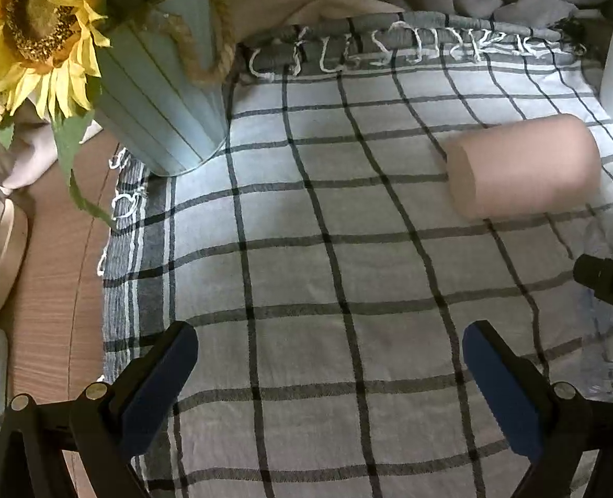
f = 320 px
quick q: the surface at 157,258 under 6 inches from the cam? no
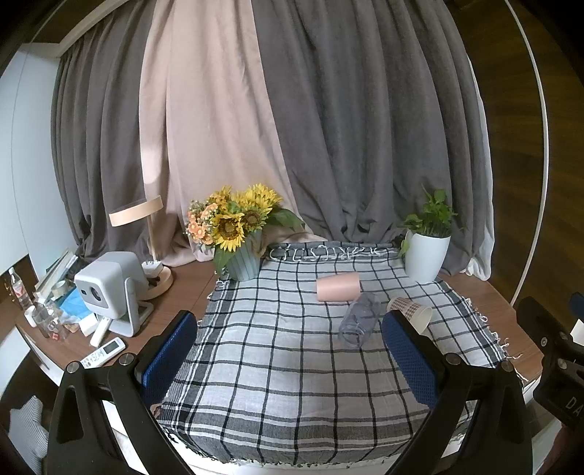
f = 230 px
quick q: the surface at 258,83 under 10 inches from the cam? no
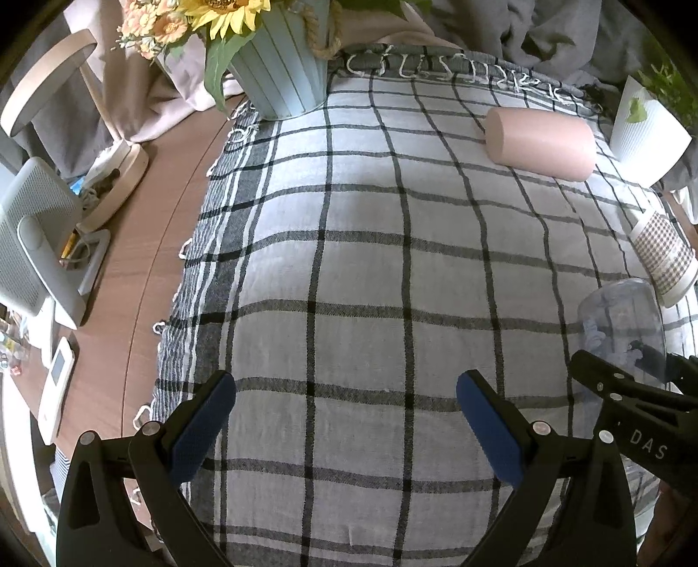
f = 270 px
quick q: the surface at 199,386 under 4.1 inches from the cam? no
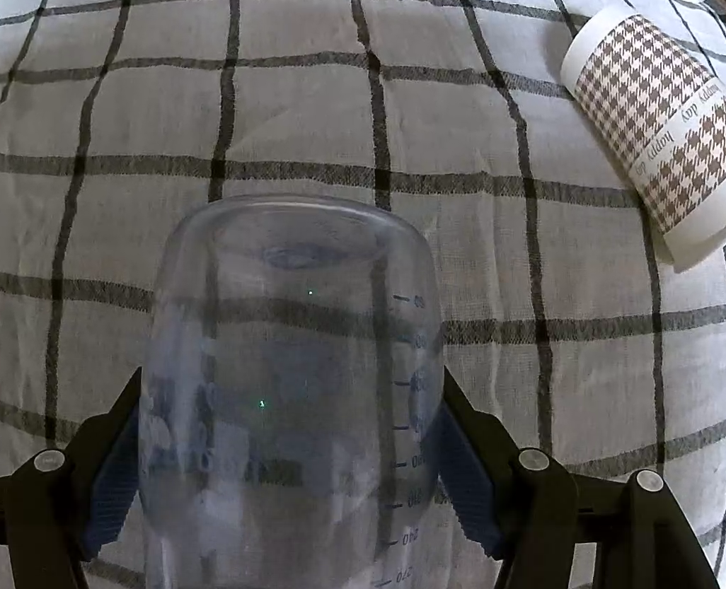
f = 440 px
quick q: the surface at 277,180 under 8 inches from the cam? yes
